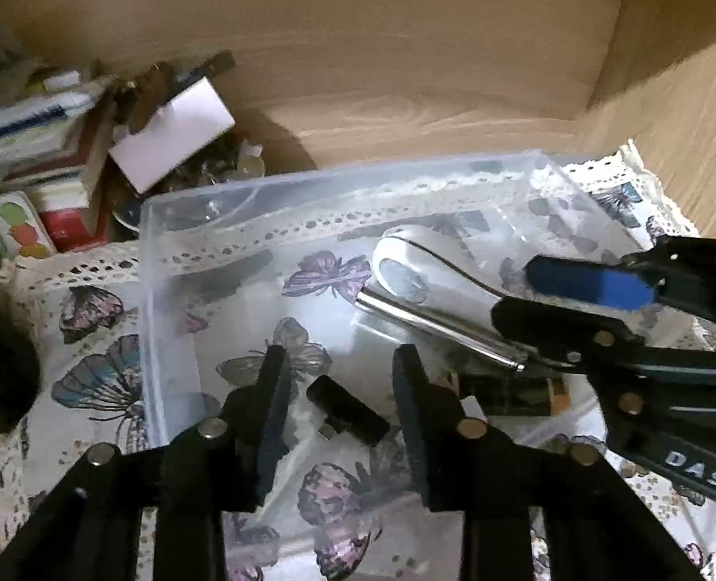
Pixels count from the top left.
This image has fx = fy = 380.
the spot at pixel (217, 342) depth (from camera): 7.8 in
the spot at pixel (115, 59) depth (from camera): 7.2 in
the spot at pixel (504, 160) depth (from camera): 9.1 in
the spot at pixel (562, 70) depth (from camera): 12.9 in
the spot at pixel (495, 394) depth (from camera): 7.4 in
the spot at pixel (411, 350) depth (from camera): 4.7 in
